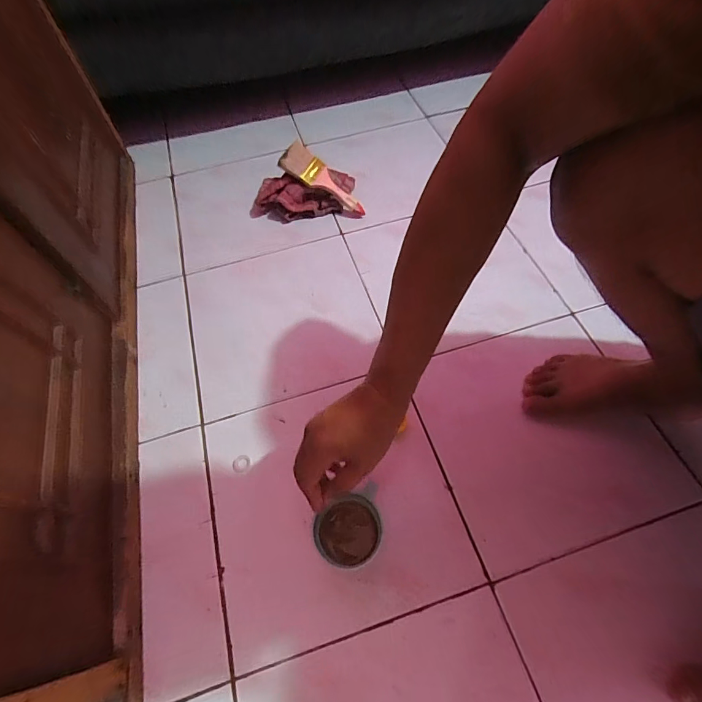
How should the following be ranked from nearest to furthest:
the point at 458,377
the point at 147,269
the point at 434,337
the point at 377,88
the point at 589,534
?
the point at 434,337 → the point at 589,534 → the point at 458,377 → the point at 147,269 → the point at 377,88

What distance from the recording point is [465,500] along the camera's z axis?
50.0 centimetres

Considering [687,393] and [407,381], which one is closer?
[407,381]

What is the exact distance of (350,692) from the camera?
0.403m

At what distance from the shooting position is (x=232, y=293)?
68.2 cm

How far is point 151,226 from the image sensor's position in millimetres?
792

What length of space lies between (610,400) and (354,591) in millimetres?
410

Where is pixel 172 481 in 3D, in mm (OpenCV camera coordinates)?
(-242, 176, 524)

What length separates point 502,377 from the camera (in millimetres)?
586

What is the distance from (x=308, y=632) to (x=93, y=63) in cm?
109.3

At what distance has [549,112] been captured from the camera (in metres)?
0.257

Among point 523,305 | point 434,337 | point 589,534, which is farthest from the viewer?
point 523,305

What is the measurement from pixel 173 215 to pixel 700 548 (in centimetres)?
98.0

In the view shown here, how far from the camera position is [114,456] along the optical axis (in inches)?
19.55

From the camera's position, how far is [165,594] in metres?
0.462

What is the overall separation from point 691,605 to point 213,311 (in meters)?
0.739

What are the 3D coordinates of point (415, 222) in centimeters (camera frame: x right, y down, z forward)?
(5.7, -11.3, 34.2)

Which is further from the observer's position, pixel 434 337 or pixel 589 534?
pixel 589 534

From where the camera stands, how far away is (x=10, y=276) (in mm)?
436

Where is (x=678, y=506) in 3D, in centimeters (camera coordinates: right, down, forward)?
(40.9, 19.4, 48.5)

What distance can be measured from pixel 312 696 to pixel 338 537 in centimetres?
15.0

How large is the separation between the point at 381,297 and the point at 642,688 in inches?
22.38

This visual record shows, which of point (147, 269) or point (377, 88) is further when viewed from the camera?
point (377, 88)
